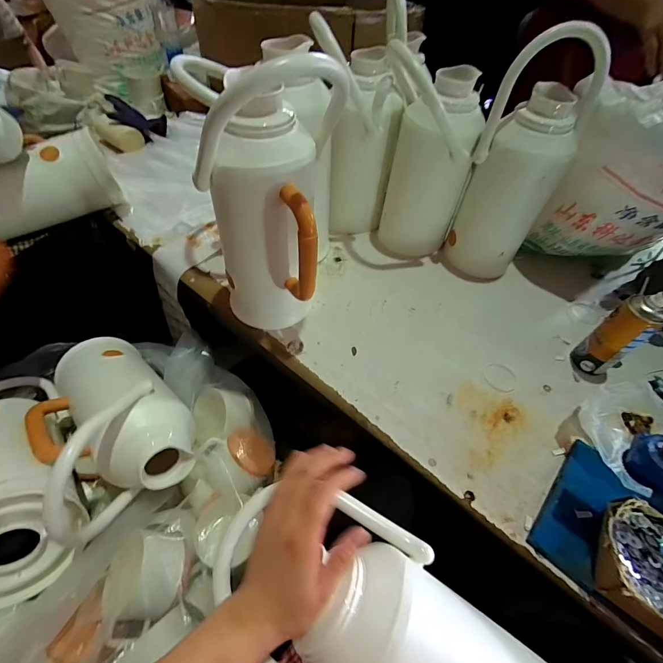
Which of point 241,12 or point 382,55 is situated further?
point 241,12

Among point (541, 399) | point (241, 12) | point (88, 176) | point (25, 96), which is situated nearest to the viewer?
point (541, 399)

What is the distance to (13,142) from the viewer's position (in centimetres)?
69.9

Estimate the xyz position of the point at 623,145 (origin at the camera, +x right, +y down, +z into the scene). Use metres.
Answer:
(0.525, -0.334, 0.647)

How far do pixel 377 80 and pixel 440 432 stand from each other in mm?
660

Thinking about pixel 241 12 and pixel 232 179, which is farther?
pixel 241 12

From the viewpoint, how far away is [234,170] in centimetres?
46.3

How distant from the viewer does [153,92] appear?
117.5cm

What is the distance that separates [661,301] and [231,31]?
3.791 ft

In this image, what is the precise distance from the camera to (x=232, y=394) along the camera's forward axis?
0.709m

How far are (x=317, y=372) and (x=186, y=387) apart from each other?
1.014ft

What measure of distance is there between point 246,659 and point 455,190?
81.3 centimetres

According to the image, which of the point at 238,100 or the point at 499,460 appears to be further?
the point at 499,460

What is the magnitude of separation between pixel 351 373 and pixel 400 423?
0.406ft

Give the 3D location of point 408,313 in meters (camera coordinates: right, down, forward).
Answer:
(0.163, -0.038, 0.763)

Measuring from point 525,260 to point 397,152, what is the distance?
49.5cm

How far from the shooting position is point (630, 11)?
2.419 ft

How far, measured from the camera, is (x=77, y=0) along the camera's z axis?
125.8cm

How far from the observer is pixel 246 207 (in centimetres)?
50.6

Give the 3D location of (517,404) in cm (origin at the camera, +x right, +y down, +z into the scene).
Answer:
(33.2, 13.0, 63.6)

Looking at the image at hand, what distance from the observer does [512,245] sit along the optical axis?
80.0 cm

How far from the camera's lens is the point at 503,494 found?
53.5 centimetres

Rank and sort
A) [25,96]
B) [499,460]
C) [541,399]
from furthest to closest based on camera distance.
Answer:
[25,96]
[541,399]
[499,460]
